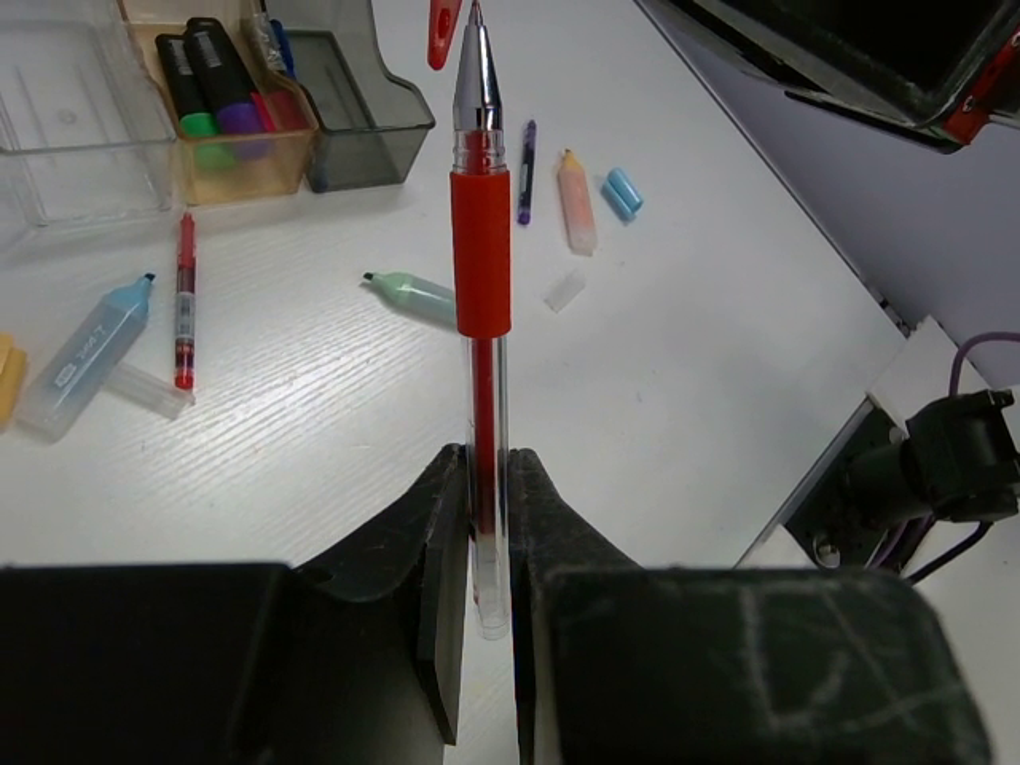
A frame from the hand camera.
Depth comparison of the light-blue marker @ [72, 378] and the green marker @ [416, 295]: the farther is the green marker.
